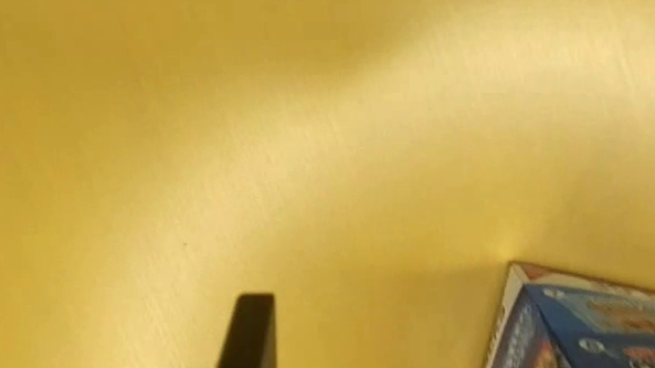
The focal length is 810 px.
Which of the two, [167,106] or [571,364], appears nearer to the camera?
[571,364]

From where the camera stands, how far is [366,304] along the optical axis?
62.3 cm

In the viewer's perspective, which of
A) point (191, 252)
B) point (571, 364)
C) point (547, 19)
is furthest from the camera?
point (191, 252)

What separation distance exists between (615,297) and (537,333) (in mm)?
81

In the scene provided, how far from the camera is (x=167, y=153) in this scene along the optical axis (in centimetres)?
60.0

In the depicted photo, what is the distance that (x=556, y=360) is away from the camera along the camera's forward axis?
0.461 meters

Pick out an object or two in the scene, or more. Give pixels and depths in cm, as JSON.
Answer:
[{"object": "box", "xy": [626, 351], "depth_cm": 46.6}]

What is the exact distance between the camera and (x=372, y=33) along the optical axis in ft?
1.902

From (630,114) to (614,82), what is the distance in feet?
0.088

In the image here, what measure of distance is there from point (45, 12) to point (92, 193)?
0.133 meters

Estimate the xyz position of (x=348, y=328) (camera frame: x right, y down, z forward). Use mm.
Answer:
(16, 113, 627)

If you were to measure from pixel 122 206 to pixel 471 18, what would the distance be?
0.952ft

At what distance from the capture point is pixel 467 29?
57.8cm

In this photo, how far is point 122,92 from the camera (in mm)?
591

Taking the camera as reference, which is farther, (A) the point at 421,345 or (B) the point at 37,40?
(A) the point at 421,345

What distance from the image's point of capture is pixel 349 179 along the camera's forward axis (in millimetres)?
603

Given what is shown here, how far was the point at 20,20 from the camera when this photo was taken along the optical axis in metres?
0.581

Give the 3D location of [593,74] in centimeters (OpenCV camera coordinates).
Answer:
(19.2, -7.9, 58.3)
